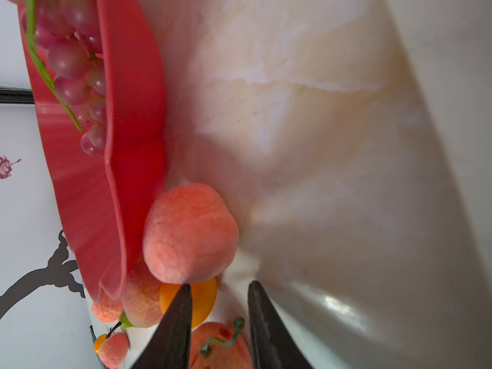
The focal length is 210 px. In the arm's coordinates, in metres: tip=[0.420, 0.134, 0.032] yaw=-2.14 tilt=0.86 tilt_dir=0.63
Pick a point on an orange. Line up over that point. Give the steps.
Orange: at (204, 291)
Spot straight below the gripper: (243, 274)
Gap right in the image ≈ -0.014 m
Gap up in the image ≈ -0.009 m
Image right, in the arm's axes = (cos(yaw), sin(yaw)) = (cos(-2.14), sin(-2.14)) = (-0.539, -0.842)
Image up, in the arm's axes = (-sin(yaw), cos(yaw)) = (0.842, -0.539)
Move = gap right · image right + gap up · image up = -0.014 · (-0.539, -0.842) + (-0.009) · (0.842, -0.539) = (0.000, 0.017) m
Goal = tip + move = (0.420, 0.134) + (0.000, 0.017) = (0.420, 0.151) m
Distance to move = √(0.000² + 0.017²) = 0.017 m
Lined up already (within 0.02 m)? 0.017 < 0.02, so yes
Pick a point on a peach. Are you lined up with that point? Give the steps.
Peach: at (191, 227)
Spot straight below the gripper: (243, 274)
Gap right in the image ≈ -0.002 m
Gap up in the image ≈ 0.033 m
Image right, in the arm's axes = (cos(yaw), sin(yaw)) = (cos(-2.14), sin(-2.14)) = (-0.539, -0.842)
Image up, in the arm's axes = (-sin(yaw), cos(yaw)) = (0.842, -0.539)
Move = gap right · image right + gap up · image up = -0.002 · (-0.539, -0.842) + 0.033 · (0.842, -0.539) = (0.029, -0.016) m
Goal = tip + move = (0.420, 0.134) + (0.029, -0.016) = (0.449, 0.118) m
Distance to move = √(0.029² + (-0.016)²) = 0.033 m
Lined up (within 0.02 m)? 0.033 ≥ 0.02, so no
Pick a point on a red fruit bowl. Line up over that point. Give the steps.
Red fruit bowl: at (95, 204)
Spot straight below the gripper: (243, 274)
Gap right in the image ≈ -0.180 m
Gap up in the image ≈ 0.000 m
Image right, in the arm's axes = (cos(yaw), sin(yaw)) = (cos(-2.14), sin(-2.14)) = (-0.539, -0.842)
Image up, in the arm's axes = (-sin(yaw), cos(yaw)) = (0.842, -0.539)
Move = gap right · image right + gap up · image up = -0.180 · (-0.539, -0.842) + 0.000 · (0.842, -0.539) = (0.097, 0.152) m
Goal = tip + move = (0.420, 0.134) + (0.097, 0.152) = (0.517, 0.286) m
Distance to move = √(0.097² + 0.152²) = 0.180 m
Lined up already (within 0.02 m)? 0.180 ≥ 0.02, so no
